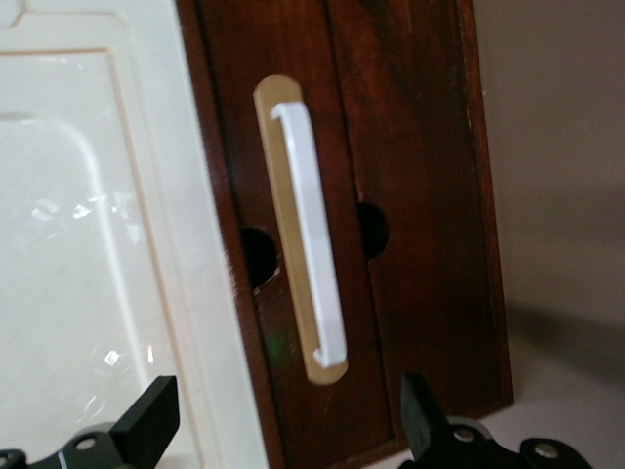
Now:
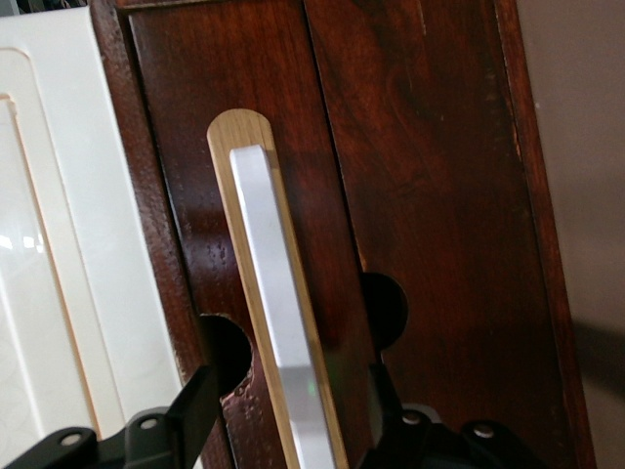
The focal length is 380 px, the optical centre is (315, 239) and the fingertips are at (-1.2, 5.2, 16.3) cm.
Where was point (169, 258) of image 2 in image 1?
[223, 181]
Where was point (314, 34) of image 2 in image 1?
[333, 25]
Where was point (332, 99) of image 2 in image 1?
[344, 74]
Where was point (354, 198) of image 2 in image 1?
[356, 149]
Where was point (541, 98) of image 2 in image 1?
[487, 87]
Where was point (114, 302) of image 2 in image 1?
[182, 211]
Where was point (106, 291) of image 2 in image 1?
[176, 203]
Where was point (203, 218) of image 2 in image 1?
[249, 153]
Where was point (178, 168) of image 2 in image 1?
[232, 115]
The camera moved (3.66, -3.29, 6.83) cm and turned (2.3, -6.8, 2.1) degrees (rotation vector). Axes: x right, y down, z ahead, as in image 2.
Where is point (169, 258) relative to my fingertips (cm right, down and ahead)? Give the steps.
In image 1: (223, 181)
Lens distortion: small
With the camera's turn undone = (223, 181) rotated by (-2.3, 6.8, -2.1) degrees = (268, 200)
Disparity in x = 268 - 169 = 99 px
Pixels from centre = 268 - 315 = -47 px
Depth = (focal length · move right - pixels from centre · move ahead) / disparity = (380 · 3.66 - (-47) · 6.83) / 99 = (1390.8 - (-321.01)) / 99 = 1711.81 / 99 = 17.3 cm
Right of the camera = (x - centre x) · depth / focal length = (169 - 315) · 17.3 / 380 = -6.6 cm
Down from the camera = (y - centre y) · depth / focal length = (258 - 239) · 17.3 / 380 = 0.9 cm
From the fingertips = (right, down, depth) - fingertips = (-6.6, 0.9, 17.3) - (-1.2, 5.2, 16.3) = (-5.4, -4.3, 1.0) cm
Would closing now pinch that exact spot? no
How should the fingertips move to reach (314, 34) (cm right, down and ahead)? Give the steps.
In image 1: (333, 25)
Lens distortion: small
With the camera's turn undone = (333, 25) rotated by (-2.3, 6.8, -2.1) degrees = (370, 41)
Disparity in x = 370 - 314 = 56 px
Pixels from centre = 370 - 315 = 55 px
Depth = (focal length · move right - pixels from centre · move ahead) / disparity = (380 · 3.66 - 55 · 6.83) / 56 = (1390.8 - 375.65) / 56 = 1015.15 / 56 = 18.1 cm
Right of the camera = (x - centre x) · depth / focal length = (314 - 315) · 18.1 / 380 = 0.0 cm
Down from the camera = (y - centre y) · depth / focal length = (34 - 239) · 18.1 / 380 = -9.8 cm
From the fingertips = (right, down, depth) - fingertips = (0.0, -9.8, 18.1) - (-1.2, 5.2, 16.3) = (1.2, -15.0, 1.8) cm
Would closing now pinch that exact spot? no
